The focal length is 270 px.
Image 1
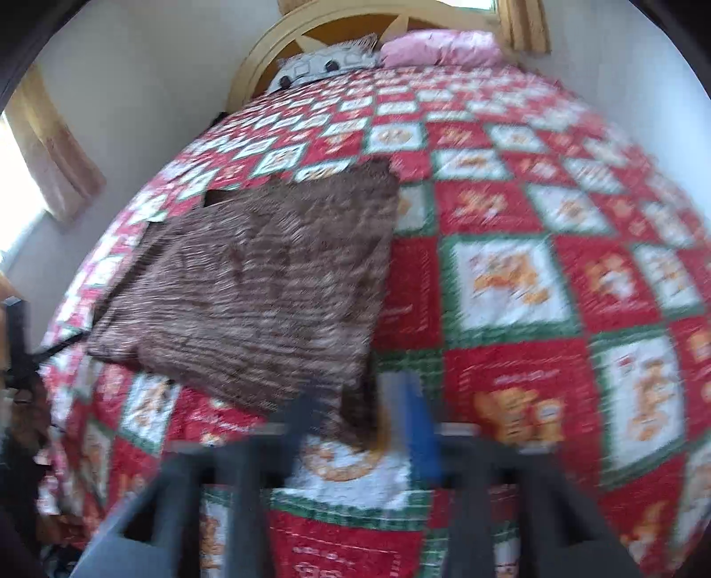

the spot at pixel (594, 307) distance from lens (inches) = 5.2
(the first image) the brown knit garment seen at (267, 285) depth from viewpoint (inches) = 7.9
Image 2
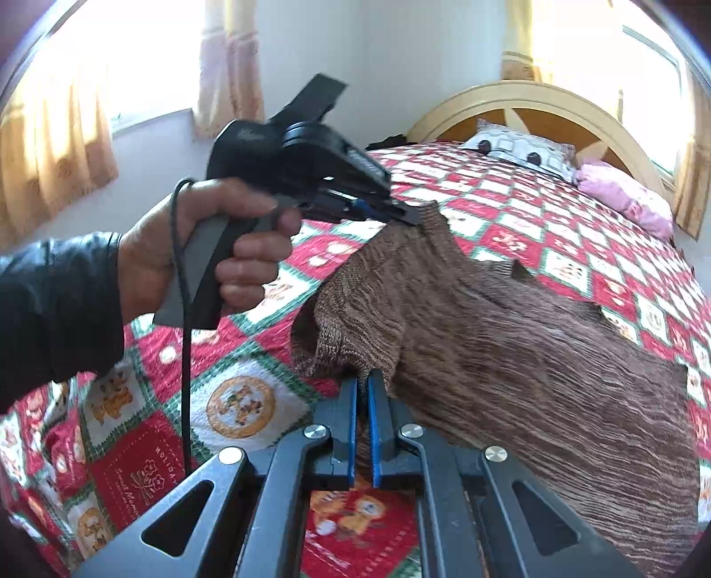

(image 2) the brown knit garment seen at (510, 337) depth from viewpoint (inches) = 7.3
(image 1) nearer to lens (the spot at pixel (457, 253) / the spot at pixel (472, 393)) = spot at pixel (472, 393)
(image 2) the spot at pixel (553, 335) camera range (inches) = 7.3
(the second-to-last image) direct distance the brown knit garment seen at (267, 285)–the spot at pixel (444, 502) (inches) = 7.3
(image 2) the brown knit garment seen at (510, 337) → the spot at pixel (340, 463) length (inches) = 6.7
